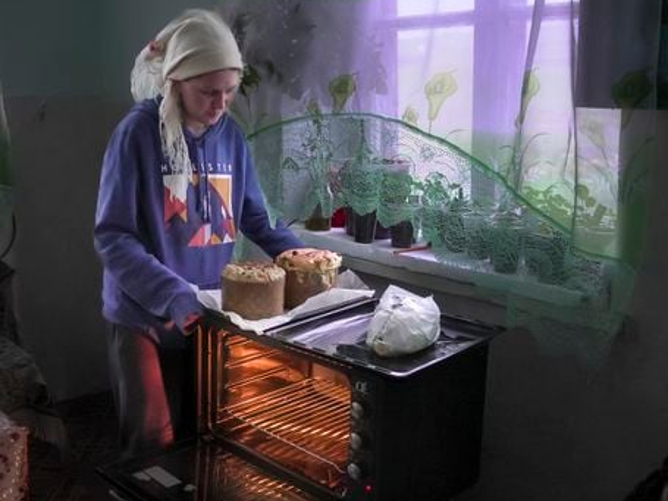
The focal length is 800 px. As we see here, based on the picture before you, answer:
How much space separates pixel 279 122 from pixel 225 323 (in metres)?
0.80

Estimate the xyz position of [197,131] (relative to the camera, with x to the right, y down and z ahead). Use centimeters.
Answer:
(-39, -34, 225)

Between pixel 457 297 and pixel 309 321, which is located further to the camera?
pixel 457 297

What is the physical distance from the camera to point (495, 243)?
2.15 metres

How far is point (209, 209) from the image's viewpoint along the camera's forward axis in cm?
229

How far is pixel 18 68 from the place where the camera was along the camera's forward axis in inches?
141

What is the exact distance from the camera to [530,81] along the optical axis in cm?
198

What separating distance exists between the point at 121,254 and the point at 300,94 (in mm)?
785

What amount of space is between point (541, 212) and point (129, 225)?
1.07 metres

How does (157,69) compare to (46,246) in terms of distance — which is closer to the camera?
(157,69)

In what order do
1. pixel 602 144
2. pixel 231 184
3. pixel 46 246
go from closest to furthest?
1. pixel 602 144
2. pixel 231 184
3. pixel 46 246

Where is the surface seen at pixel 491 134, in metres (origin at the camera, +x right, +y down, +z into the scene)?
(0.40, -0.30, 2.10)

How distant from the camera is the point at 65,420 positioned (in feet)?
12.4

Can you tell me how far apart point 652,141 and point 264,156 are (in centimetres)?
117

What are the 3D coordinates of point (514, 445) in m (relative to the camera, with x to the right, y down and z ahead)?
(0.52, 0.57, 2.42)

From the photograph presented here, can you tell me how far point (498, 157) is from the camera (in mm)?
2097

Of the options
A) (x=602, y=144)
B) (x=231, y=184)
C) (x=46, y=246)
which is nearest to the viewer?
(x=602, y=144)

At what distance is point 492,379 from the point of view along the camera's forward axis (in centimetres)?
245

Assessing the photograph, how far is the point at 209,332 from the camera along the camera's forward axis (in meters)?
2.10

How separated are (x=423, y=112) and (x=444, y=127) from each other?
8 cm

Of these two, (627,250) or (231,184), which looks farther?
(231,184)

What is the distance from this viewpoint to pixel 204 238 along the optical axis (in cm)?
228

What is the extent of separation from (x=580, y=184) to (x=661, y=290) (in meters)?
0.34
